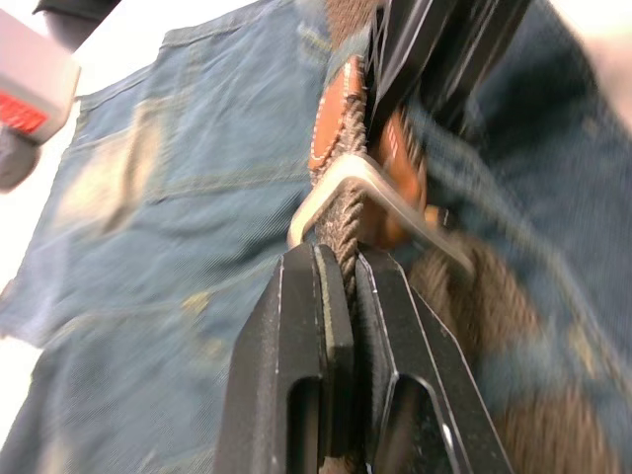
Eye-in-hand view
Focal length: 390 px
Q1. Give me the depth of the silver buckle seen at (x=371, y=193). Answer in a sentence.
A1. The distance between the lens and the silver buckle seen at (x=371, y=193) is 0.096 metres.

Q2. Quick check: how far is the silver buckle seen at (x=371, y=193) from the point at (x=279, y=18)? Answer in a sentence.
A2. As the crow flies, the silver buckle seen at (x=371, y=193) to the point at (x=279, y=18) is 0.250 metres.

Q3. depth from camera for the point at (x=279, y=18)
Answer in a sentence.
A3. In this image, the depth of the point at (x=279, y=18) is roughly 0.290 metres.

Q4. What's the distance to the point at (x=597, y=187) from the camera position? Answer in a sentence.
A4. The range from the camera to the point at (x=597, y=187) is 0.130 metres.

